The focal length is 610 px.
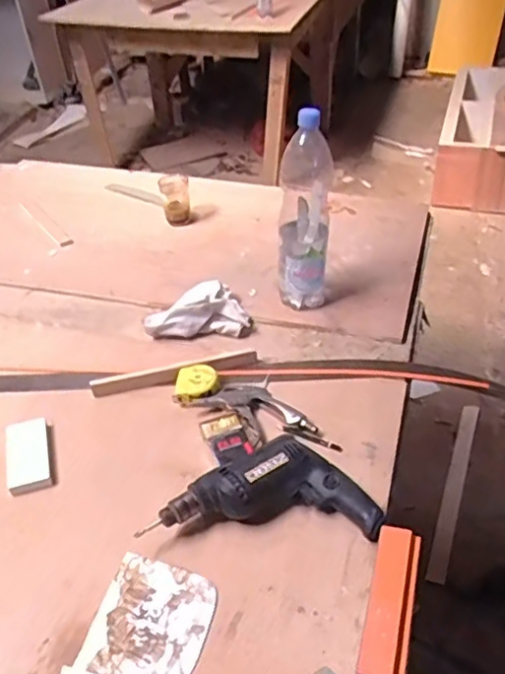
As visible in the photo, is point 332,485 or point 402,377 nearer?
point 332,485

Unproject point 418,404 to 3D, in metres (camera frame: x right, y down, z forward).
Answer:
(0.574, 0.233, 2.088)

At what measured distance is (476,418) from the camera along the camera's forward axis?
2.000 metres

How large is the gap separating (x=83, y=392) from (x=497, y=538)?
1.269 meters

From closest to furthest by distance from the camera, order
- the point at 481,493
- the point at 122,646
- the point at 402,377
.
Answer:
the point at 122,646
the point at 402,377
the point at 481,493

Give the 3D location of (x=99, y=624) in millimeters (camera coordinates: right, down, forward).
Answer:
(-178, 334, 689)

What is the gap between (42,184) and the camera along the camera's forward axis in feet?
5.082

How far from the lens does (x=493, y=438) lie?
1.928 m

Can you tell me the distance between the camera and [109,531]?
31.00 inches

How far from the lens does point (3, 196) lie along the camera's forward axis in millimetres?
1518

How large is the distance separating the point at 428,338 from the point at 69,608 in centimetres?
183.5

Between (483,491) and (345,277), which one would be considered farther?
(483,491)

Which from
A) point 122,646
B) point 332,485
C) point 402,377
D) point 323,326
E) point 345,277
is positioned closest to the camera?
point 122,646

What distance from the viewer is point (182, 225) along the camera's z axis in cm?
139.9

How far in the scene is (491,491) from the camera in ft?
5.868

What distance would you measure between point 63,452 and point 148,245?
58.9 cm

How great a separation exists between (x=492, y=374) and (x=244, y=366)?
61.01 inches

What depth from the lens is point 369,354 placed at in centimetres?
103.9

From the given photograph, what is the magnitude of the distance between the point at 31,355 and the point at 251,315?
39.3 centimetres

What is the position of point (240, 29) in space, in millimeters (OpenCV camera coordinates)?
(-48, -1277, 2651)

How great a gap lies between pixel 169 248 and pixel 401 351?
22.26 inches

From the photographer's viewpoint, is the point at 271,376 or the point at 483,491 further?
the point at 483,491

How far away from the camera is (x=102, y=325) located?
1121 mm
